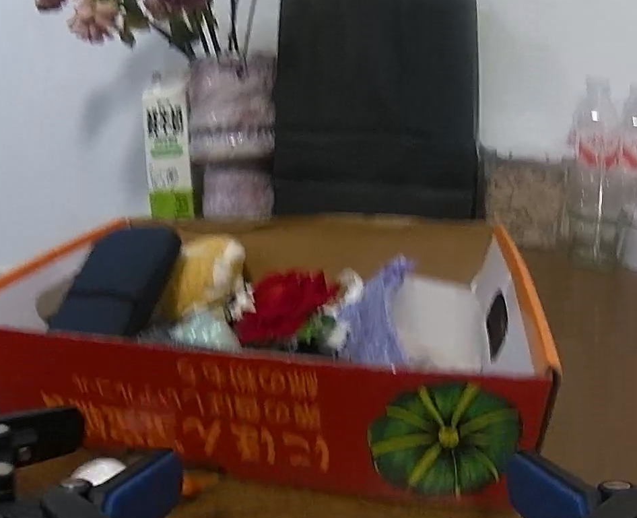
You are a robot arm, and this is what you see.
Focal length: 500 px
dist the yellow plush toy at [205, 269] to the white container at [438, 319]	16.3 cm
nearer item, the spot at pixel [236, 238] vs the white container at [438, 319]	The white container at [438, 319]
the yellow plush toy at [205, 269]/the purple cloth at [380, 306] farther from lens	The yellow plush toy
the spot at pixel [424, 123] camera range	56.9 cm
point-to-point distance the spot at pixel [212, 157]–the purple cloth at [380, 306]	47.8 cm
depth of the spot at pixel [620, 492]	7.4 cm
